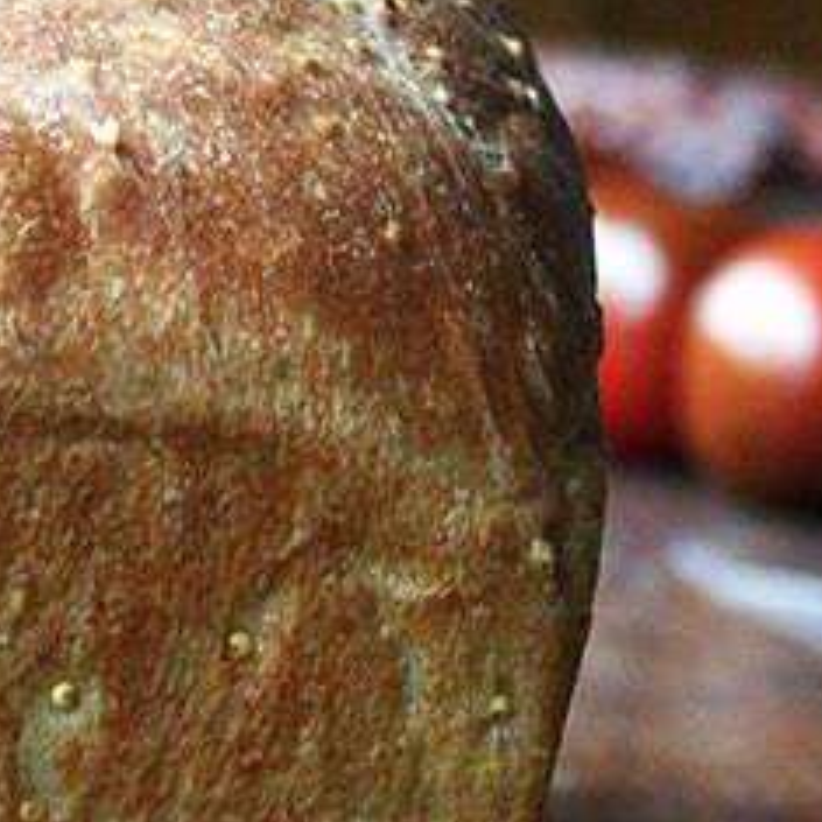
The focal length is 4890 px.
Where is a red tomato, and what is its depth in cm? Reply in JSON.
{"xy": [648, 299], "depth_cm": 90.9}
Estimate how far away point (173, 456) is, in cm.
47.9
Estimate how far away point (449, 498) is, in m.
0.484
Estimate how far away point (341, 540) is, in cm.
48.4
